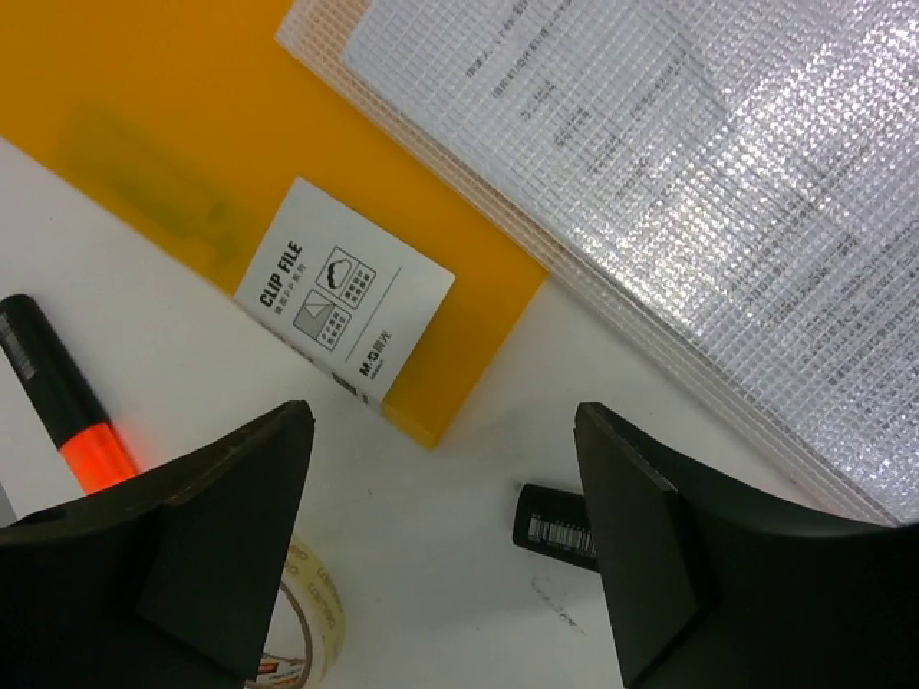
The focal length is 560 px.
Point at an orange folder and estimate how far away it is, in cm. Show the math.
Pixel: (170, 108)
Opposite edges: (186, 264), (320, 82)
Span in pixels = sqrt((320 - 186)^2 + (264 - 82)^2) = 226 px
Physical span ≈ 8.9 cm
Depth = focal length * physical span / span in pixels = 560 * 8.9 / 226 = 22.1 cm
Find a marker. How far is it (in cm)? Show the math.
Pixel: (75, 419)
Opposite edges: (35, 407), (83, 379)
Span in pixels = sqrt((83 - 35)^2 + (407 - 379)^2) = 56 px
Physical span ≈ 2.3 cm
Depth = focal length * physical span / span in pixels = 560 * 2.3 / 56 = 23.0 cm
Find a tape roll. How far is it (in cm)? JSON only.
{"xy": [305, 642], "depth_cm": 22.8}
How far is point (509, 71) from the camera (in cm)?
17.8
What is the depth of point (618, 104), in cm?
17.1
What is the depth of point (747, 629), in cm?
6.2
